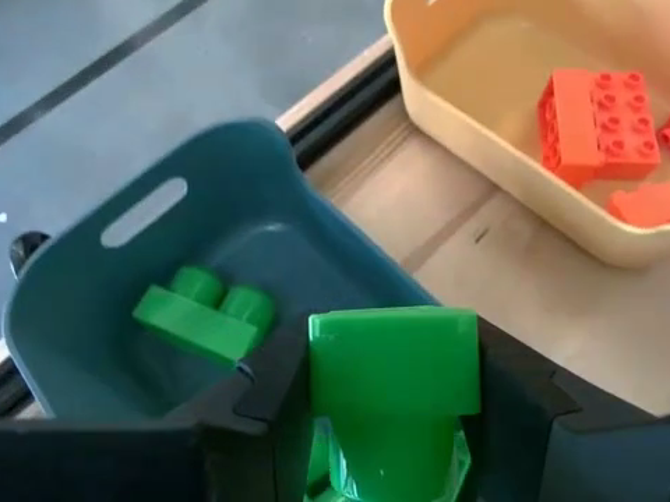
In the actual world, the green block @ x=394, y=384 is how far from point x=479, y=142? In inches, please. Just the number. 8
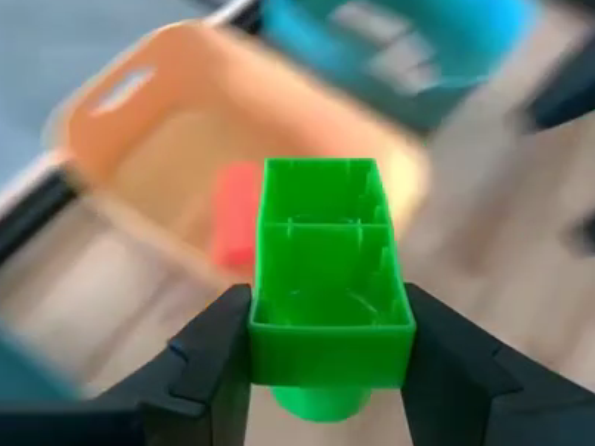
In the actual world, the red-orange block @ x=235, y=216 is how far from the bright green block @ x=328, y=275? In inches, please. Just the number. 9
